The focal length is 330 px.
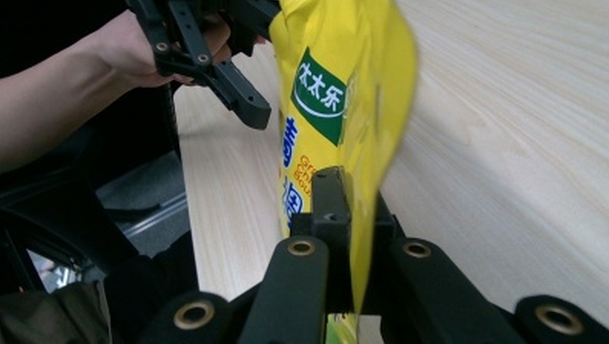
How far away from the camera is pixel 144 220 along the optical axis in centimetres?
128.9

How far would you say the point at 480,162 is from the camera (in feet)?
0.789

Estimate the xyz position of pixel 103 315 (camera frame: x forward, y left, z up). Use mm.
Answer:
(366, 220, -157)

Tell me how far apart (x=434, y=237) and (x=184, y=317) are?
0.642 feet

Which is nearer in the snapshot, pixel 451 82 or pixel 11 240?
pixel 451 82

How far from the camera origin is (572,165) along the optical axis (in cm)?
21.5

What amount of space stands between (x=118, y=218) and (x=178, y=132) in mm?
1022

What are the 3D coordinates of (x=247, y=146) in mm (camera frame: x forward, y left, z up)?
(351, 59, 27)

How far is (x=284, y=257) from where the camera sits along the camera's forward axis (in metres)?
0.068

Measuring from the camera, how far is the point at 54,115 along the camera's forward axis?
32.6cm

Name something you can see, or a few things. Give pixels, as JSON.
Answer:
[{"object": "pouch", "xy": [341, 83]}]

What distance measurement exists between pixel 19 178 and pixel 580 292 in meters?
0.536

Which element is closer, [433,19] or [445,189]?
[445,189]

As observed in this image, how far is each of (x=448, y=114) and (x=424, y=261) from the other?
9.57 inches

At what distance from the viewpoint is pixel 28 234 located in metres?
1.133

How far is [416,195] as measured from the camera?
24.2 centimetres

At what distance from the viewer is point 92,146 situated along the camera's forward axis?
412mm

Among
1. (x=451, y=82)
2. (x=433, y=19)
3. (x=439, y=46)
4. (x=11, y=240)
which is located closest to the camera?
(x=451, y=82)
